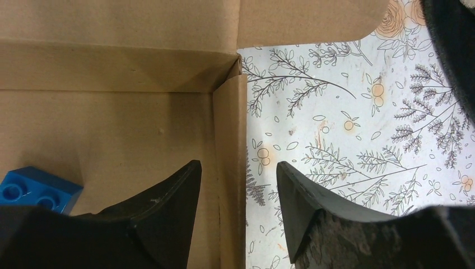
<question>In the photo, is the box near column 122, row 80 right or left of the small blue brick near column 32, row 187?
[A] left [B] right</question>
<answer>B</answer>
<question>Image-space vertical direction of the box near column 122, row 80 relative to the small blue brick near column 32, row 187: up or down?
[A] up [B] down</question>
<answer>A</answer>
